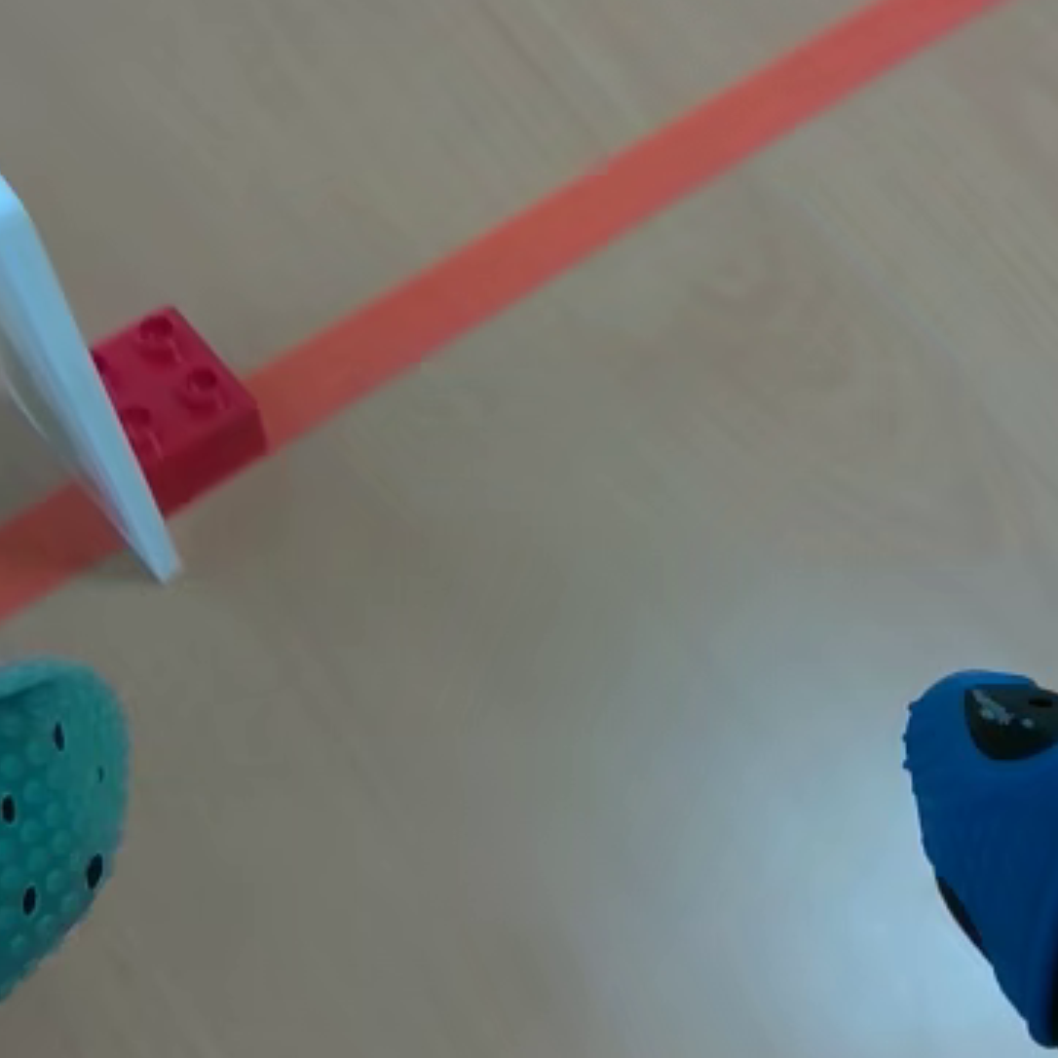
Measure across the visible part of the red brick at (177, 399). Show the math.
True size ≈ 3.6 cm
Endpoints: (135, 323), (222, 479)
Apparent size = √((222 − 135)² + (479 − 323)²) = 179 px
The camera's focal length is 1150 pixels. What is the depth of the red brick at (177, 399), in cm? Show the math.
Distance from the camera = focal length × true size ÷ apparent size = 1150 × 3.6 ÷ 179 = 23.1 cm
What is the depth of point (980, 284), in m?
0.284
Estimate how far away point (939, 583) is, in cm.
25.9
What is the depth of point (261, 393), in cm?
26.0
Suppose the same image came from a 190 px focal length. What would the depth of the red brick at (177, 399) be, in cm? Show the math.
Distance from the camera = focal length × true size ÷ apparent size = 190 × 3.6 ÷ 179 = 3.8 cm
